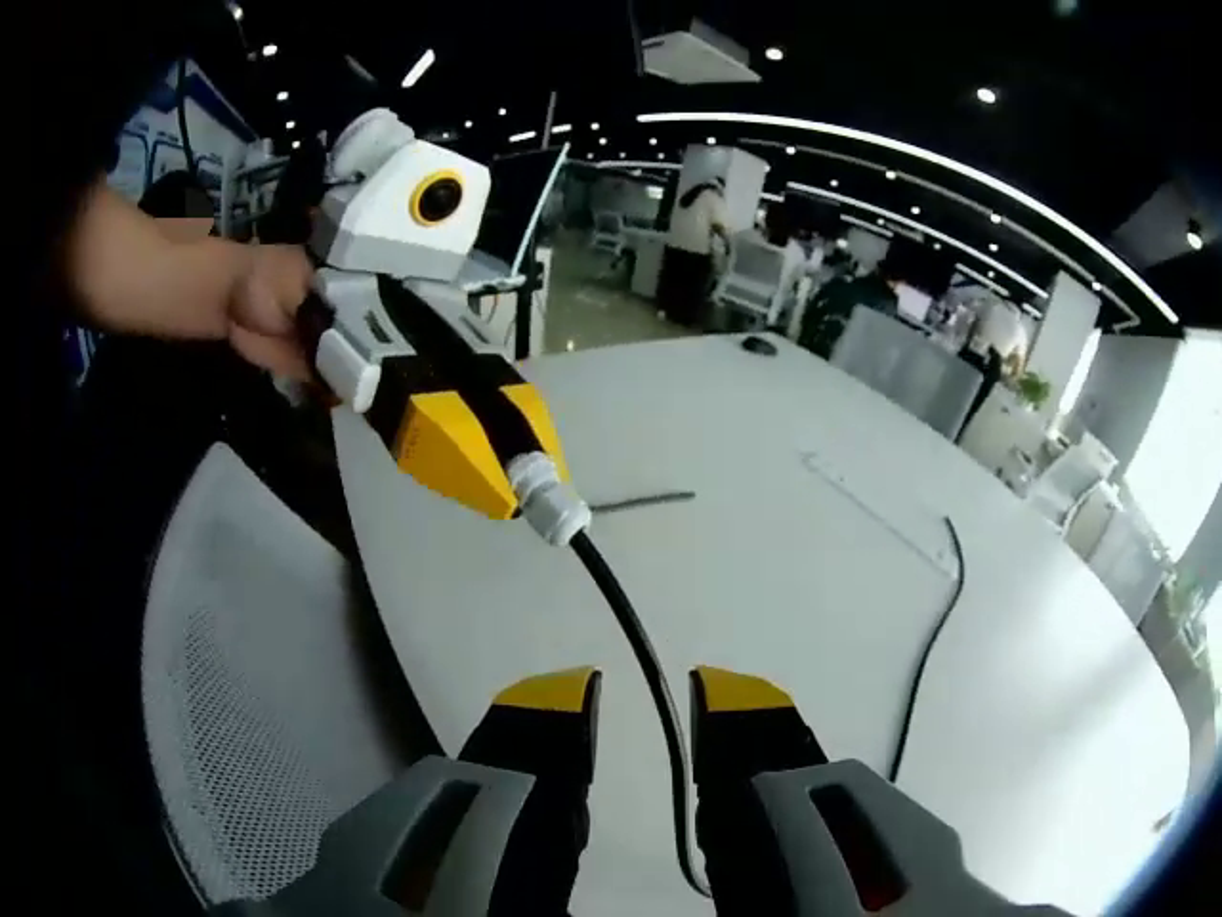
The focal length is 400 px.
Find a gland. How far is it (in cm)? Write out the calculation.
Location: (548, 507)
Endpoints: (520, 517), (564, 483)
Size in the image = √((564 − 520)² + (517 − 483)²) = 56 px
Actual size ≈ 1.8 cm
Depth = focal length × actual size ÷ size in the image = 400 × 1.8 ÷ 56 = 12.9 cm
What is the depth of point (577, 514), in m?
0.12
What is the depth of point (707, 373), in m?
0.78
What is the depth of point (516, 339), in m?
0.82
